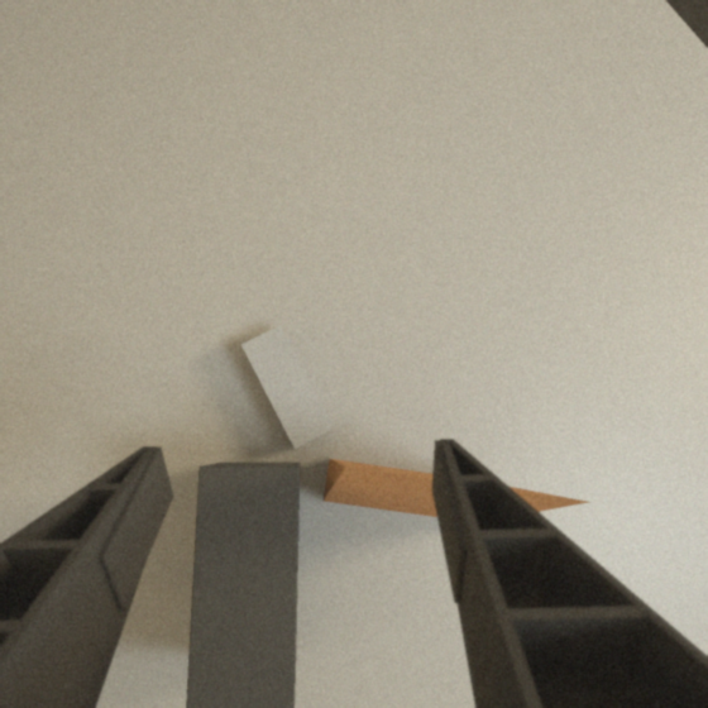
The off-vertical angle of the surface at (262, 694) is 90°.
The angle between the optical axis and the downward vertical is 12°.
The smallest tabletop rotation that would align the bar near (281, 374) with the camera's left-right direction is 62°.
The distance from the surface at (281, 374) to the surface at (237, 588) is 0.11m.
